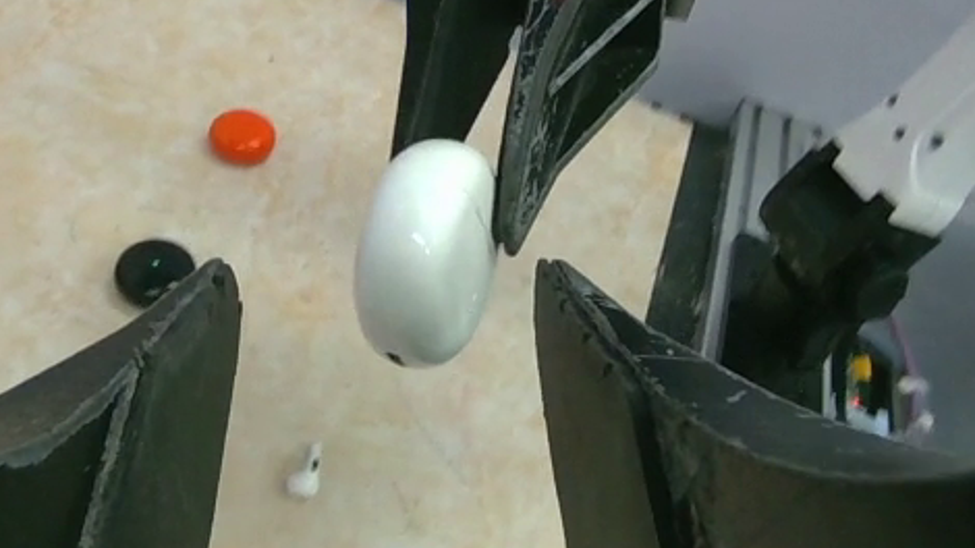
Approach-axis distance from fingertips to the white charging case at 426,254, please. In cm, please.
0.7 cm.
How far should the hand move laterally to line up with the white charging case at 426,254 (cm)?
Right: 0.7 cm.
